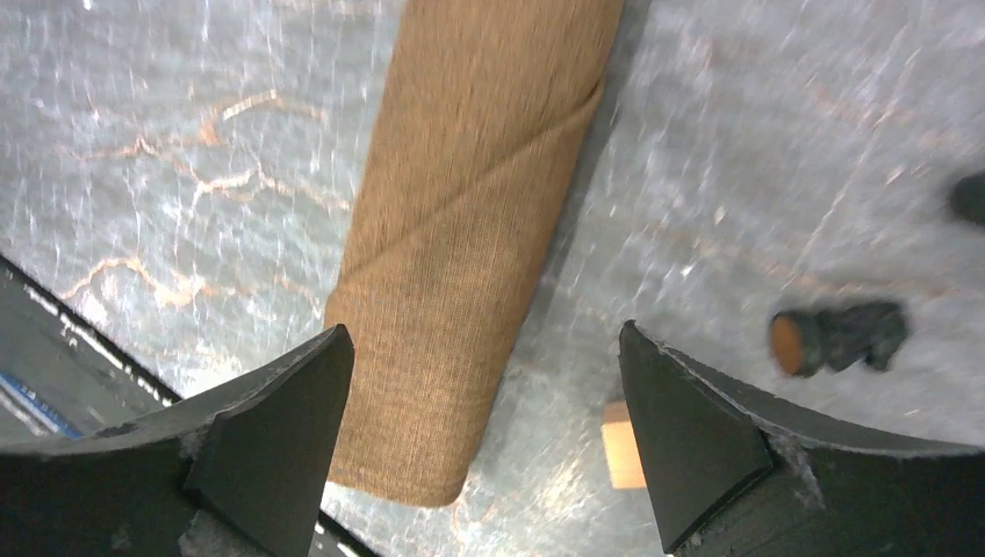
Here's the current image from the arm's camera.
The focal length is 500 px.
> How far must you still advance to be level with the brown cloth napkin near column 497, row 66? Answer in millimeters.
85 mm
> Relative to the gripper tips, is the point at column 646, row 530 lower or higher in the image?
lower
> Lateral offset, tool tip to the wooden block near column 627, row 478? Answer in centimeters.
5.2 cm to the right
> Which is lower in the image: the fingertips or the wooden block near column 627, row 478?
the wooden block near column 627, row 478
